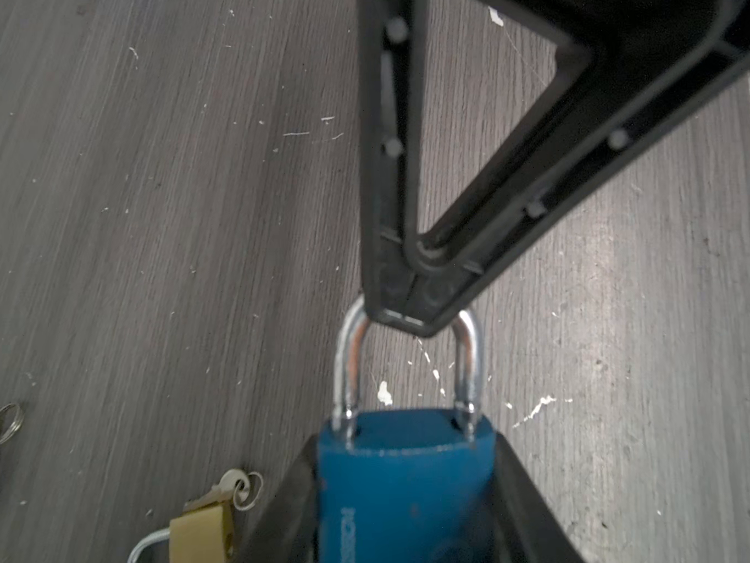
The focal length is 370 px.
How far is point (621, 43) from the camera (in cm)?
6.2
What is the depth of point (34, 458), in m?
0.199
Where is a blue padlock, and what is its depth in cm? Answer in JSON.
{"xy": [405, 465], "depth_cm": 7.4}
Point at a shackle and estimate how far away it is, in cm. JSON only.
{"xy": [339, 427], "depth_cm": 7.7}
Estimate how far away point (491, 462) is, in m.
0.079
